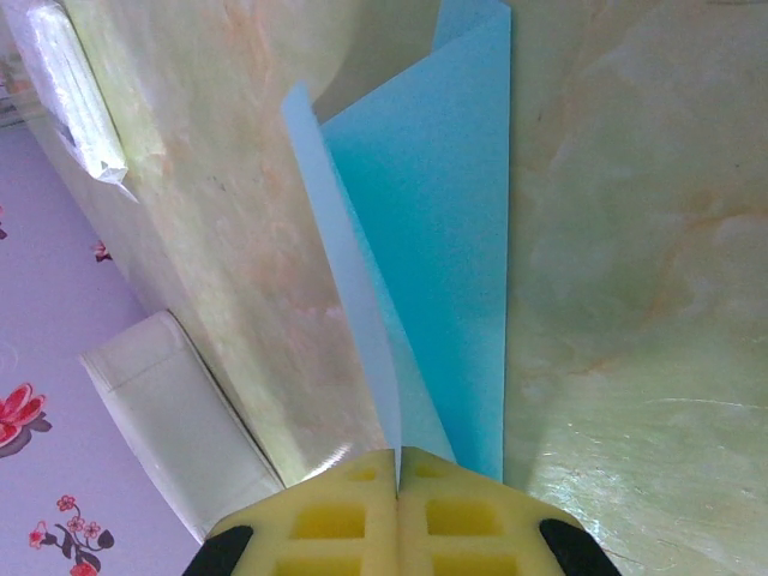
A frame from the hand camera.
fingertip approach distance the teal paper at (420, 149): 0.043 meters
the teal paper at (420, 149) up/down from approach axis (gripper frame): up 0.056 meters
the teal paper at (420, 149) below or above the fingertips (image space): above
